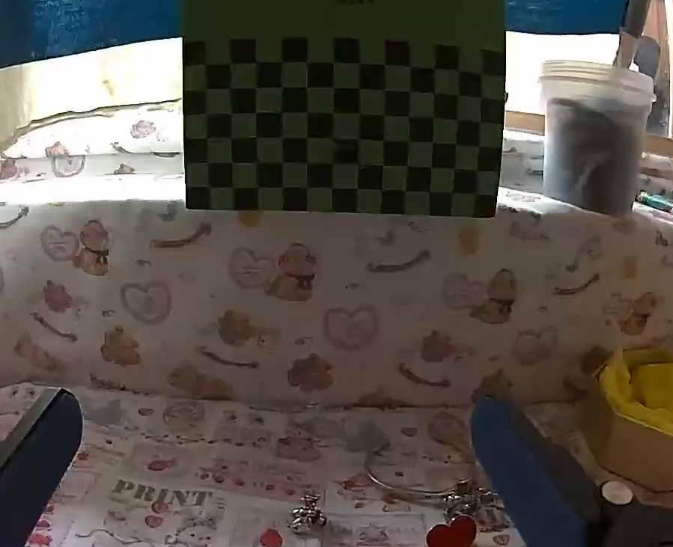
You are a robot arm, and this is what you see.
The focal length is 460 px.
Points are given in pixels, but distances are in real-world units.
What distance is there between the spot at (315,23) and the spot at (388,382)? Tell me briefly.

They're about 0.229 metres apart.

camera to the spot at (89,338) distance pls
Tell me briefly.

0.289 metres.

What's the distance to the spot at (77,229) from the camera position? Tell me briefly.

About 0.265 metres.

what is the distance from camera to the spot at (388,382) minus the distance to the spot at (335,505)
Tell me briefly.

Looks like 0.088 metres.

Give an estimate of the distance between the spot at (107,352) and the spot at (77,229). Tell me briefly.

About 0.090 metres, straight-line.

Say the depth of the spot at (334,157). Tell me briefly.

The spot at (334,157) sits about 0.235 metres away.

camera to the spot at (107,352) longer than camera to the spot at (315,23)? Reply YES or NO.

YES

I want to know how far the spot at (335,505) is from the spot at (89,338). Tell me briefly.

Estimated: 0.202 metres.

